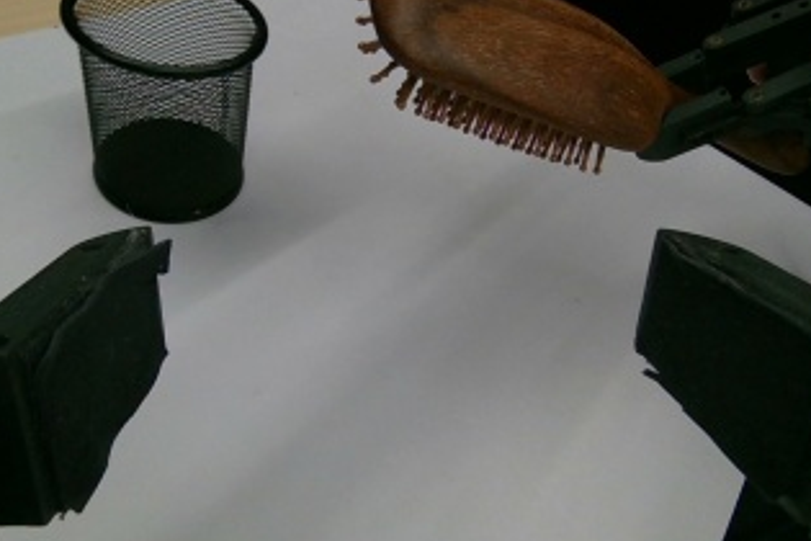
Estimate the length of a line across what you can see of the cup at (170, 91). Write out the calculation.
Actual size ≈ 7.8 cm
Edge pixels: (88, 109), (251, 74)
Size in the image = √((251 − 88)² + (109 − 74)²) = 167 px
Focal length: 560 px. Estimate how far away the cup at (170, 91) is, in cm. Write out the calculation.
Depth = focal length × actual size ÷ size in the image = 560 × 7.8 ÷ 167 = 26.2 cm
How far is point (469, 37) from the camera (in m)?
0.201
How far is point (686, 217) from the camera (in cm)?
43.0
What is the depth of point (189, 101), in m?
0.248
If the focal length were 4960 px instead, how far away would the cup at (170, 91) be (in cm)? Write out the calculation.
Depth = focal length × actual size ÷ size in the image = 4960 × 7.8 ÷ 167 = 231.7 cm
